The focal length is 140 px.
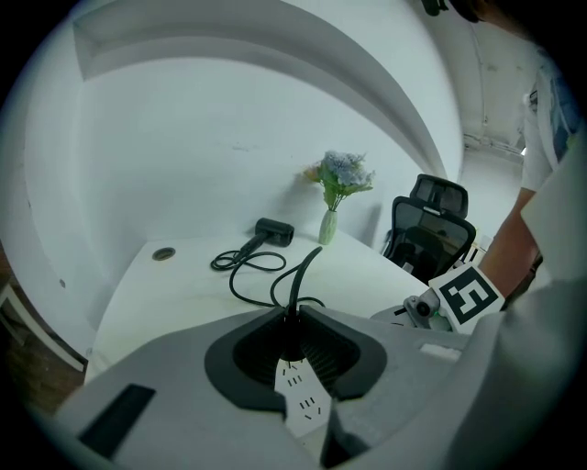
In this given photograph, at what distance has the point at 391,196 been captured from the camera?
895 millimetres

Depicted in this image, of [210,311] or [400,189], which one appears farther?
[400,189]

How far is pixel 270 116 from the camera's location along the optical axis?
0.376m

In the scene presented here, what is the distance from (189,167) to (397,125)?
1188 millimetres

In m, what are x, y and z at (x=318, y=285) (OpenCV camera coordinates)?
(0.061, 0.124, 0.323)

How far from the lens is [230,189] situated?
41.7cm

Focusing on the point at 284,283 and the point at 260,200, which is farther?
the point at 260,200

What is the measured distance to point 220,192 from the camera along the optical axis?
0.406 m

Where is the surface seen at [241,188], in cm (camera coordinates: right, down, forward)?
(-17.2, -15.1, 43.3)

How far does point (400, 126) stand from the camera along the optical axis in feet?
2.196

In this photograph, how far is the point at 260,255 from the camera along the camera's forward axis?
394 mm

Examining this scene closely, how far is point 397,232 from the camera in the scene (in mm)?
840

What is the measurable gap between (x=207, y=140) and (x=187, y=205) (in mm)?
207

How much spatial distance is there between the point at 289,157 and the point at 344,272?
1.408 ft

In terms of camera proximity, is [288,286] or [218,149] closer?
[288,286]

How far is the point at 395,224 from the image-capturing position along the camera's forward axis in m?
0.838

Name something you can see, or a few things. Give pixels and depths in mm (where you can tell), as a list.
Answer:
- black hair dryer (274, 230): 437 mm
- black office chair (430, 230)

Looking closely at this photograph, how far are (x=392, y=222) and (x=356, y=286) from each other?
783mm
